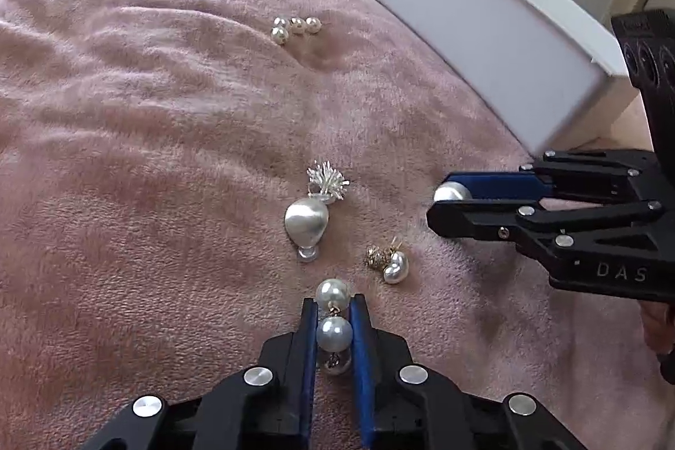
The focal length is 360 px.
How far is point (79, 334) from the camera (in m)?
0.09
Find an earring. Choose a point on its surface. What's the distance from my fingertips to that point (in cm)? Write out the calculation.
Where the fingertips would meet: pixel (325, 312), depth ≈ 13.1 cm
Earring: pixel (334, 330), depth ≈ 11.2 cm
Ahead = object depth - fingertip depth = 11.2 - 13.1 = -1.9 cm
Right of the fingertips ≈ 0.3 cm
Down from the fingertips ≈ 0.1 cm
Distance = sqrt(ahead^2 + right^2 + down^2) = sqrt((-1.9)^2 + 0.3^2 + 0.1^2) = 1.9 cm
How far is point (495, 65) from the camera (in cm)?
23.3
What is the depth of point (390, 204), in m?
0.17
